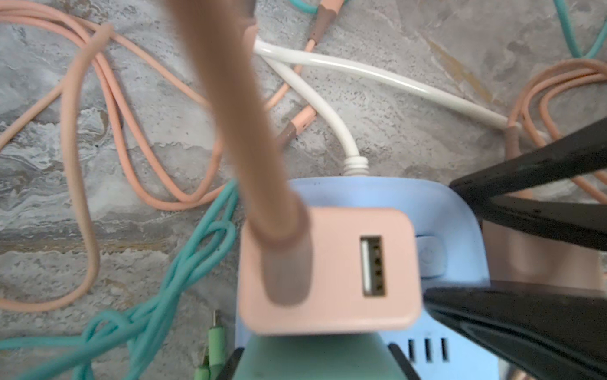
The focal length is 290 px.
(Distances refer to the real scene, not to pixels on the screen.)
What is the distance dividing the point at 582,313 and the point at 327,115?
0.116 meters

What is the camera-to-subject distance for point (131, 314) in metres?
0.128

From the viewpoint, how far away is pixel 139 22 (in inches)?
6.24

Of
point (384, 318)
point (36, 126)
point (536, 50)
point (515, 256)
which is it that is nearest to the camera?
point (384, 318)

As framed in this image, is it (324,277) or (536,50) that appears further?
(536,50)

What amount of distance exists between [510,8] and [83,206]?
0.253 metres

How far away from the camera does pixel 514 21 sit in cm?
17.0

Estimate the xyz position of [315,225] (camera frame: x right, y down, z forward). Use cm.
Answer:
(0.3, 0.7, 6.2)

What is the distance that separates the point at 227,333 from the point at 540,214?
13.7 cm

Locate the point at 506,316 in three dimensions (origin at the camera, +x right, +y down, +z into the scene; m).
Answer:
(0.054, 0.031, 0.074)

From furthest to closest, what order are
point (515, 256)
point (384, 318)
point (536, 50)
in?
1. point (536, 50)
2. point (515, 256)
3. point (384, 318)

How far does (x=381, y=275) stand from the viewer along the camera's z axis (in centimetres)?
6.1

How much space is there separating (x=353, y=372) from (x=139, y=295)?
0.366 feet

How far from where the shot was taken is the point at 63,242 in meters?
0.137

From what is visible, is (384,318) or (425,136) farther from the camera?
(425,136)

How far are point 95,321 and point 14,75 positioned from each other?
0.392ft

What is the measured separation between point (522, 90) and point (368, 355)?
16.6 centimetres

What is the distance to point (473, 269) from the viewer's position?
0.358 feet

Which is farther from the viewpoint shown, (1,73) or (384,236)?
(1,73)

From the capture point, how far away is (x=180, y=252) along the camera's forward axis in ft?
0.423

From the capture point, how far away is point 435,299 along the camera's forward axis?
9.6cm

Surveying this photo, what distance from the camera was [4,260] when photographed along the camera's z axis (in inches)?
5.28

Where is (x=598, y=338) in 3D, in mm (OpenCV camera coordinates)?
(62, 29, 58)
